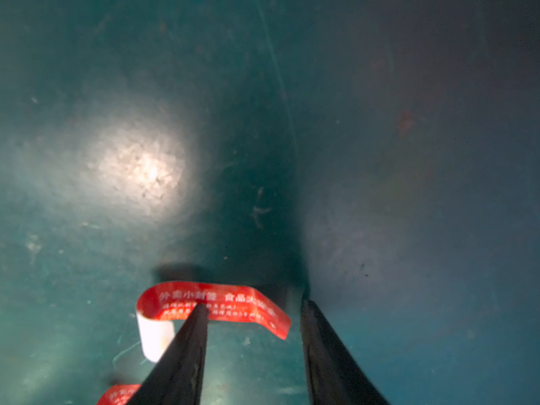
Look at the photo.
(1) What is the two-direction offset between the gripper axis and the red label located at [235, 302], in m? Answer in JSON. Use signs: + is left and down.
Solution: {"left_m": 0.006, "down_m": -0.011}
